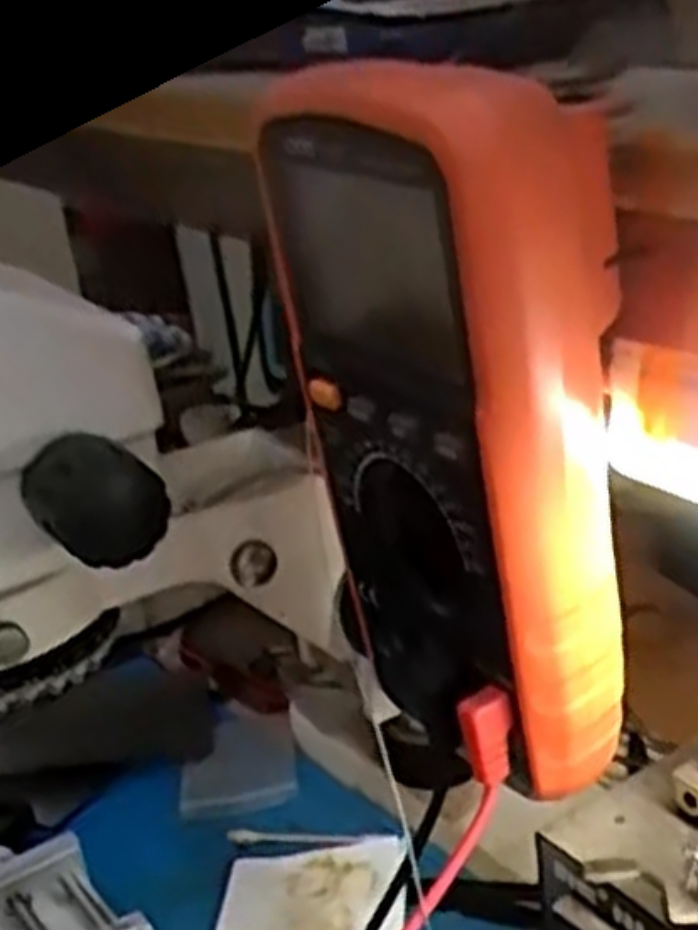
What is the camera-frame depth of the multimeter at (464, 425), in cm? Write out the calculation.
Edge pixels: (450, 64), (534, 795)
True span across the line of sight ≈ 18.1 cm
Span in the image = √((534 - 450)² + (795 - 64)²) = 736 px
Focal length ≈ 1270 px
Depth = focal length · true span / span in the image = 1270 · 18.1 / 736 = 31.2 cm
